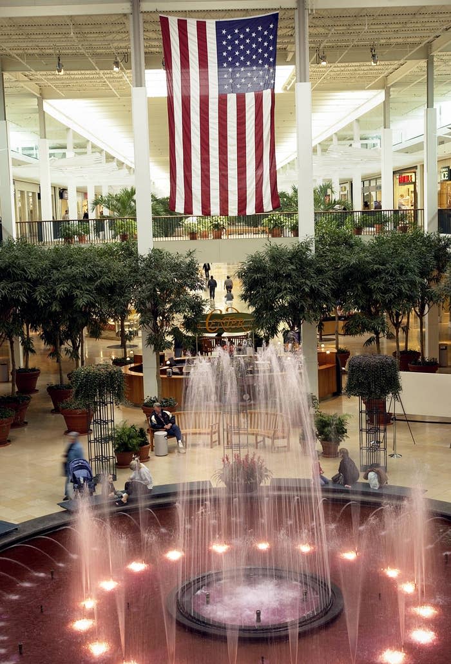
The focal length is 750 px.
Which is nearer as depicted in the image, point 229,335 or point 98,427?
point 98,427

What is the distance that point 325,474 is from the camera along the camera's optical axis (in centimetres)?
1340

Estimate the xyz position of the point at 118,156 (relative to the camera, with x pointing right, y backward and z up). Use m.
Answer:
(-6.13, -42.91, 10.06)

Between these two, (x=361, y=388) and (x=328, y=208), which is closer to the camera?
(x=361, y=388)

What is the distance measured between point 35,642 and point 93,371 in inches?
232

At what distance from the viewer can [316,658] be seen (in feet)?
23.7

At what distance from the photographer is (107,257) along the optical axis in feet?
62.0

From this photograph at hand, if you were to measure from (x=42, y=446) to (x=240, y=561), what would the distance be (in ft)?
25.4

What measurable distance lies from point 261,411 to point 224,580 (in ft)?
25.3

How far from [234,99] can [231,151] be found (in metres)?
1.17

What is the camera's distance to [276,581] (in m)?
8.84

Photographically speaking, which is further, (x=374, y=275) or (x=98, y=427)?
(x=374, y=275)

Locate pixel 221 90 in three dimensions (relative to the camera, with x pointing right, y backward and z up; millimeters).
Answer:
(-80, -17016, 5478)

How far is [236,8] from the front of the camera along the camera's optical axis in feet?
58.2

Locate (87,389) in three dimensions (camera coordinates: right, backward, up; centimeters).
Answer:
(-239, -1297, -99)

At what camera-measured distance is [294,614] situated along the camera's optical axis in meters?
7.98

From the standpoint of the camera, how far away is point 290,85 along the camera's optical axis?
1054 inches

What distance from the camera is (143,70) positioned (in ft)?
58.2

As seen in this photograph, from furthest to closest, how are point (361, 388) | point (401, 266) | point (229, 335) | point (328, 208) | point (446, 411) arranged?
point (328, 208) > point (229, 335) > point (401, 266) > point (446, 411) > point (361, 388)

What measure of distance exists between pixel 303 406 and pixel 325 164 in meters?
17.9

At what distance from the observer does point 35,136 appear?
3706 centimetres

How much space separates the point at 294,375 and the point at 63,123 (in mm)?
18568

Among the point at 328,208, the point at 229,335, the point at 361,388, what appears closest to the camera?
the point at 361,388
